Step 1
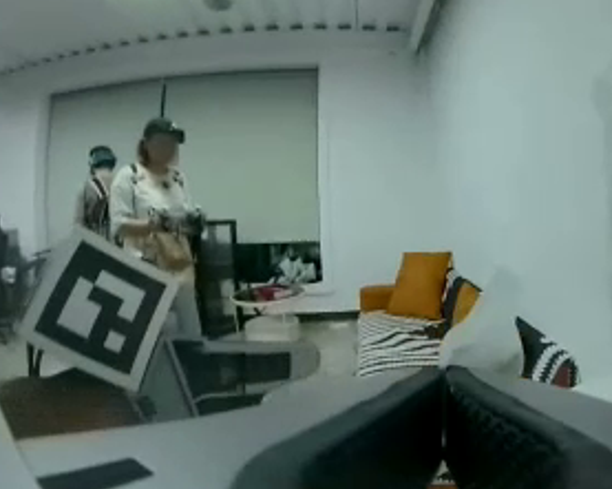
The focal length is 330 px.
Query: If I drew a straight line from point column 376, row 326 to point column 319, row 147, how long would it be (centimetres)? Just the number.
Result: 186
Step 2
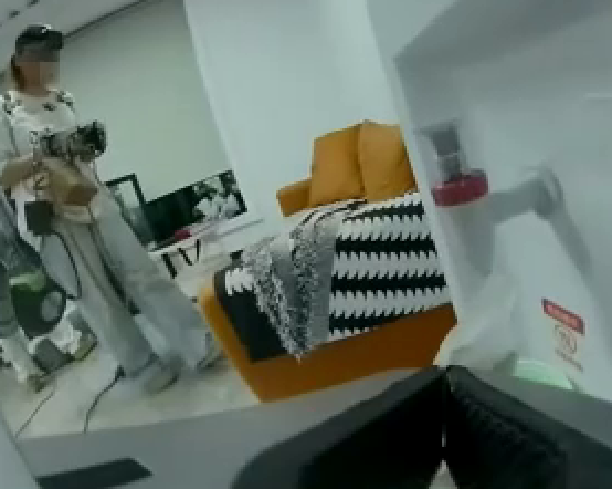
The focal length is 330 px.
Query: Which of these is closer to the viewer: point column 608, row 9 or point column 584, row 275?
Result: point column 608, row 9
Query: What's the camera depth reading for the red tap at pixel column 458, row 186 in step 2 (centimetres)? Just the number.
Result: 12
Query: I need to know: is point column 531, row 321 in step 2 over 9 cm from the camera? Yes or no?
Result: Yes
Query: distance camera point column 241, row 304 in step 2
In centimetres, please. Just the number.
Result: 62
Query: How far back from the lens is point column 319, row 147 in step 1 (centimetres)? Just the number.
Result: 322
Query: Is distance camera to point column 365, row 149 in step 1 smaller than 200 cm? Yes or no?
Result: No
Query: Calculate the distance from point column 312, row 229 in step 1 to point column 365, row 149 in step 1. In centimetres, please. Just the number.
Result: 96
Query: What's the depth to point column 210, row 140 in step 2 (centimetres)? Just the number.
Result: 311
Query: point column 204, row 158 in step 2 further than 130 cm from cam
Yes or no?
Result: Yes
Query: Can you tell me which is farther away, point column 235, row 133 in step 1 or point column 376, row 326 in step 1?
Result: point column 235, row 133 in step 1
